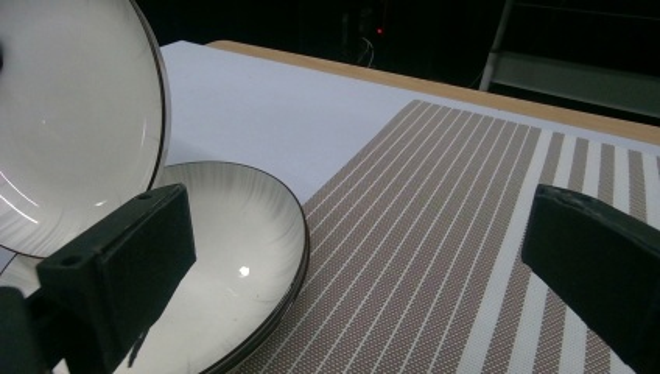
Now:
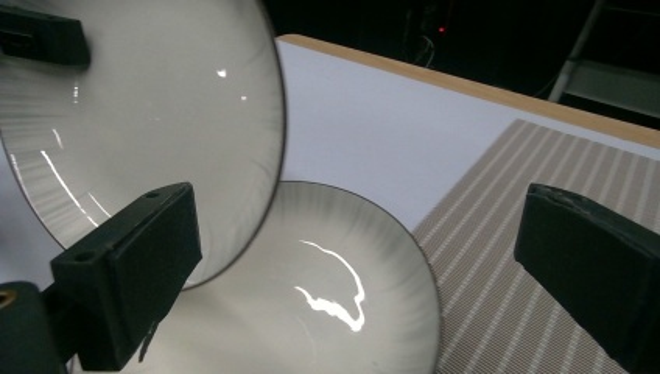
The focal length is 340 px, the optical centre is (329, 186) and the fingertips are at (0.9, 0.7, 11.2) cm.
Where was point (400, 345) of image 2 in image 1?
[275, 279]
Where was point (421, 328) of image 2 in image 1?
[290, 265]
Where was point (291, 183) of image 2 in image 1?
[199, 163]
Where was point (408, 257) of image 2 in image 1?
[290, 214]
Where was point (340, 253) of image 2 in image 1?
[240, 217]
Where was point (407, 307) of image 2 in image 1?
[284, 252]
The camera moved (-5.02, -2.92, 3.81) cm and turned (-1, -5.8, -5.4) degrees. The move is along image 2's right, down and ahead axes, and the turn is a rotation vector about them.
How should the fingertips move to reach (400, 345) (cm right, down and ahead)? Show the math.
Match in image 1: (275, 279)
Lens distortion: small
Without the rotation = (275, 279) rotated by (1, 5.8, 5.4) degrees = (302, 268)
Parallax in x = 302 - 400 = -98 px
Pixels from centre = 302 - 329 = -27 px
Depth = (focal length · move right - pixels from centre · move ahead) / parallax = (340 · (-5.02) - (-27) · 3.81) / (-98) = (-1706.8 - (-102.87)) / (-98) = -1603.93 / (-98) = 16.4 cm
Right of the camera = (x - centre x) · depth / focal length = (400 - 329) · 16.4 / 340 = 3.4 cm
Down from the camera = (y - centre y) · depth / focal length = (345 - 186) · 16.4 / 340 = 7.7 cm
From the fingertips = (right, down, depth) - fingertips = (3.4, 7.7, 16.4) - (0.9, 0.7, 11.2) = (2.5, 7.0, 5.2) cm
Between the fingers? no
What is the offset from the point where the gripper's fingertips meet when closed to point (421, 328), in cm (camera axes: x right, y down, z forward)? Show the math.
Match in image 1: (290, 265)
Lens distortion: small
Without the rotation = (290, 265) rotated by (1, 5.8, 5.4) degrees = (318, 256)
Parallax in x = 318 - 421 = -103 px
Pixels from centre = 318 - 329 = -11 px
Depth = (focal length · move right - pixels from centre · move ahead) / parallax = (340 · (-5.02) - (-11) · 3.81) / (-103) = (-1706.8 - (-41.91)) / (-103) = -1664.89 / (-103) = 16.2 cm
Right of the camera = (x - centre x) · depth / focal length = (421 - 329) · 16.2 / 340 = 4.4 cm
Down from the camera = (y - centre y) · depth / focal length = (328 - 186) · 16.2 / 340 = 6.8 cm
From the fingertips = (right, down, depth) - fingertips = (4.4, 6.8, 16.2) - (0.9, 0.7, 11.2) = (3.5, 6.1, 5.0) cm
Between the fingers? no
